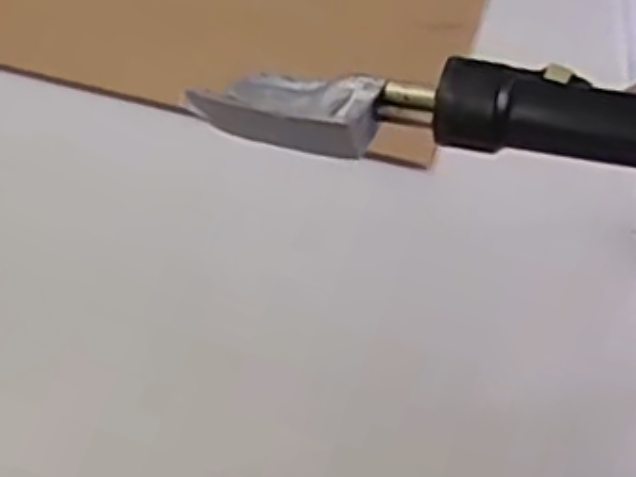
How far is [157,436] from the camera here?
531 millimetres

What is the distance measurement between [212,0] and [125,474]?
1.190ft

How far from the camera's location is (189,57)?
0.764 meters

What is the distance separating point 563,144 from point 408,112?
69mm

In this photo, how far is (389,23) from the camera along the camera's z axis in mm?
757

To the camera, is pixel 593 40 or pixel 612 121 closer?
pixel 612 121

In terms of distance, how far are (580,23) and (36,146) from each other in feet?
1.561

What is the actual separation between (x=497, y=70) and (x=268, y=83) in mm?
101

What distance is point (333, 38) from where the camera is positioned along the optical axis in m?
0.763

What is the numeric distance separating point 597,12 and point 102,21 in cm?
41.2

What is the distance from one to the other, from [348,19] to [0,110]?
239 mm

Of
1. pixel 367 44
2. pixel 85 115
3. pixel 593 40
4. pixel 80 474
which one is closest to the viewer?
pixel 80 474

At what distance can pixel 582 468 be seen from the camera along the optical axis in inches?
21.82

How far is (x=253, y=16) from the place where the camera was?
758 mm

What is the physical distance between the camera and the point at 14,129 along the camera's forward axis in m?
0.689

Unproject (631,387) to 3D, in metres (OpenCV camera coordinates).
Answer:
(0.172, 0.082, 0.588)

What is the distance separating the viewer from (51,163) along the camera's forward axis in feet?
2.196

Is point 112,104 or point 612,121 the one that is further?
point 112,104

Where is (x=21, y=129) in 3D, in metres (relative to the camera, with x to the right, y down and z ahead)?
(-0.184, -0.068, 0.689)

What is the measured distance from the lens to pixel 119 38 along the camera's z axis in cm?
75.5

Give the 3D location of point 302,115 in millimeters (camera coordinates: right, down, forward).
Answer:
(-6, -53, 468)

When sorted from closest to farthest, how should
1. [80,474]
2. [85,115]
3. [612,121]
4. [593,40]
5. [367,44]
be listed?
[612,121] < [80,474] < [85,115] < [367,44] < [593,40]

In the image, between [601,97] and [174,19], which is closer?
[601,97]
